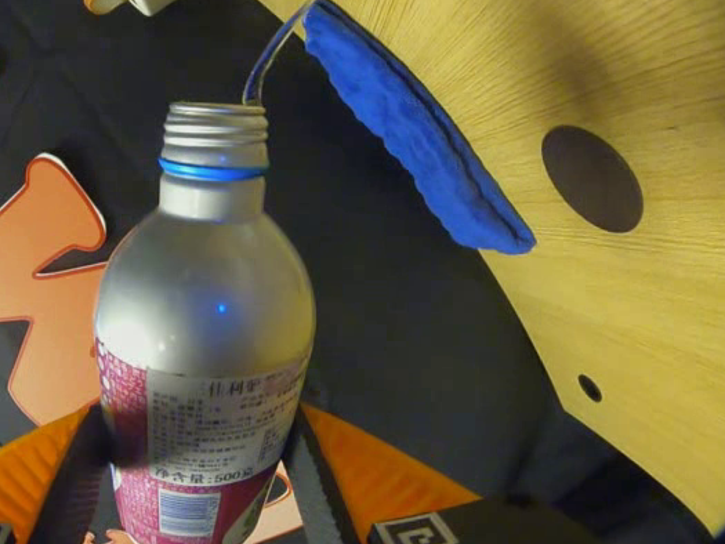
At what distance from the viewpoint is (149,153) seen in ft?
1.370

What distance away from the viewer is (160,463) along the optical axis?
102mm

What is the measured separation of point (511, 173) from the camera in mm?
361

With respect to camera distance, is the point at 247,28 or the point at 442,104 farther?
the point at 247,28

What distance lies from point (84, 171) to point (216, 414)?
43.5 cm

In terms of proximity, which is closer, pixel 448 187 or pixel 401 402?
pixel 448 187

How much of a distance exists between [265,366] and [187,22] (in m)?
0.524

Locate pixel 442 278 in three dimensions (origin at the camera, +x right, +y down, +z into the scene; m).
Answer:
(0.095, 0.009, 0.514)

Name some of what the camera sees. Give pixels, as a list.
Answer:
- silver water bottle [202,336]

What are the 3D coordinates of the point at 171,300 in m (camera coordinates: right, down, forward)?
(-0.040, 0.007, 0.088)

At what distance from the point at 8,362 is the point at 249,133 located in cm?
51.8

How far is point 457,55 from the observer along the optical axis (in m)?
0.290

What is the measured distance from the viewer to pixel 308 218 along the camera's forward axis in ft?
1.522

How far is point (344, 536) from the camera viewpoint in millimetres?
82

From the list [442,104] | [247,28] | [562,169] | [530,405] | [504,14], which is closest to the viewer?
[504,14]

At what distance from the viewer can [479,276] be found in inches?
20.82

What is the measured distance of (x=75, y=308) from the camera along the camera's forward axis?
0.403 metres

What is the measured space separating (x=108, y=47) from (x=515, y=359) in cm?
68.0
